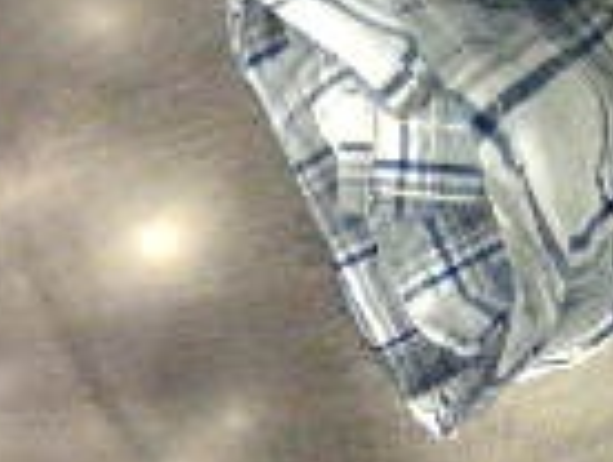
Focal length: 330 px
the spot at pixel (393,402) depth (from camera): 12 centimetres
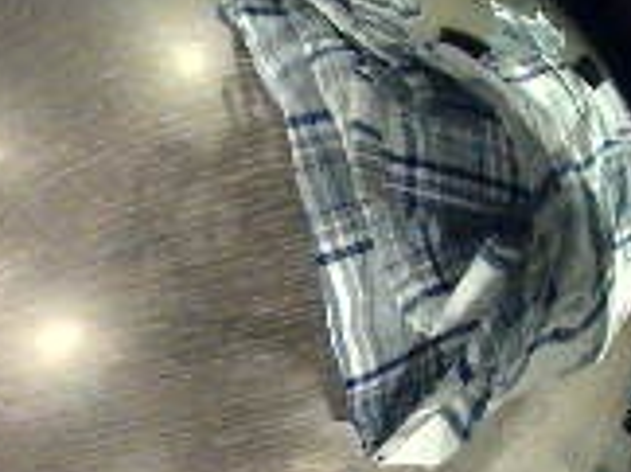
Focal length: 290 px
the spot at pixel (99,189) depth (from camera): 6 centimetres
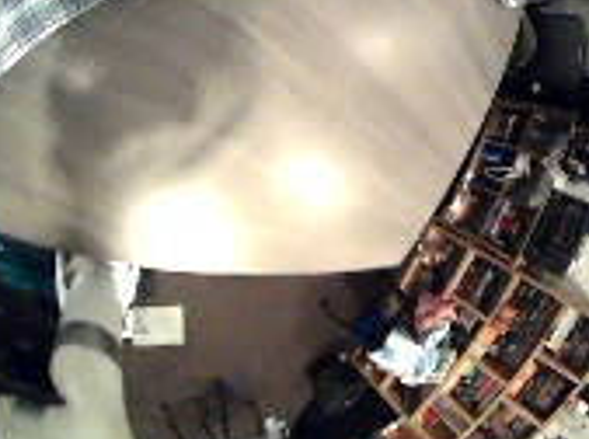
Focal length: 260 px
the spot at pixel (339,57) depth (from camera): 30 centimetres
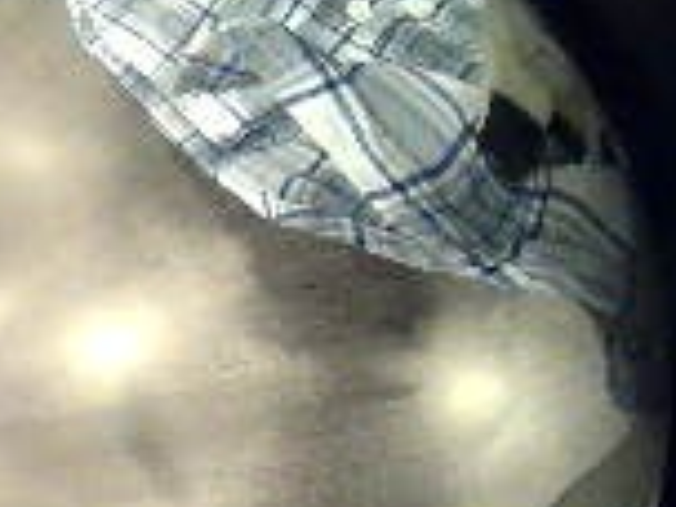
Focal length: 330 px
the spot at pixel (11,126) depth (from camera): 16 centimetres
